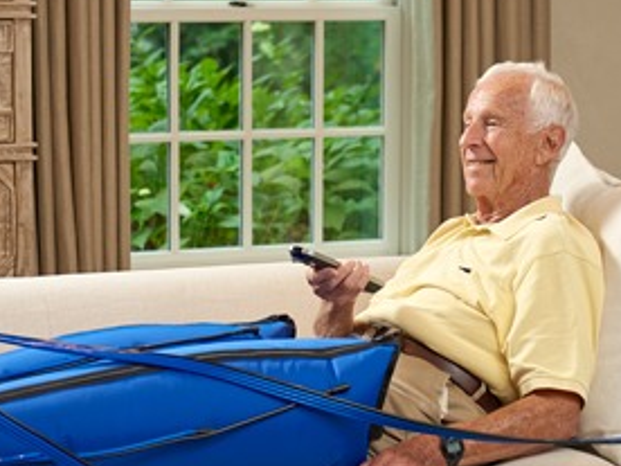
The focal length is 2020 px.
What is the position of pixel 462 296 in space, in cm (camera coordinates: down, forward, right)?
(11, 366, 28)

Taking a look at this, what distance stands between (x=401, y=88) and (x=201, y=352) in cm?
289

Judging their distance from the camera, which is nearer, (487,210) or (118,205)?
(487,210)

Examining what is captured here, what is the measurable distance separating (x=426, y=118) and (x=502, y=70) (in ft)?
6.83

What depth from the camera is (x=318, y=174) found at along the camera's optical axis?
6069 mm

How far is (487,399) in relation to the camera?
3.63 meters

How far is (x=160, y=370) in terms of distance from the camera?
3.27 m

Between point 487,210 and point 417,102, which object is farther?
point 417,102

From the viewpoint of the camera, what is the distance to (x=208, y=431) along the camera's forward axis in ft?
10.8

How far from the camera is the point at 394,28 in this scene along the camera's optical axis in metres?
6.09

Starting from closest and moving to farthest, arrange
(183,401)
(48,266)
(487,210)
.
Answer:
1. (183,401)
2. (487,210)
3. (48,266)

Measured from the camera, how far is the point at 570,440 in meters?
3.46

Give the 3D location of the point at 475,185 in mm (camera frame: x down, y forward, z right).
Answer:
(-90, 3844, 315)

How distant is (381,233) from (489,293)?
2.53 m

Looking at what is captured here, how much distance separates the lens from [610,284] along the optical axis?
11.9ft

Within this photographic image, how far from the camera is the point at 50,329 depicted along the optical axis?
3.90m

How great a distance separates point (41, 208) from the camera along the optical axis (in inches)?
215

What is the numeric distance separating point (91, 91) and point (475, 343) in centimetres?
219

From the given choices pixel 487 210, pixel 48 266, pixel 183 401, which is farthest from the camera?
pixel 48 266

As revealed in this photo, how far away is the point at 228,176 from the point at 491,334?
98.2 inches

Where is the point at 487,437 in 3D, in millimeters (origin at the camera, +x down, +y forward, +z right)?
(337, 3325, 291)

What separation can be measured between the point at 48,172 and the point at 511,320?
2183 mm
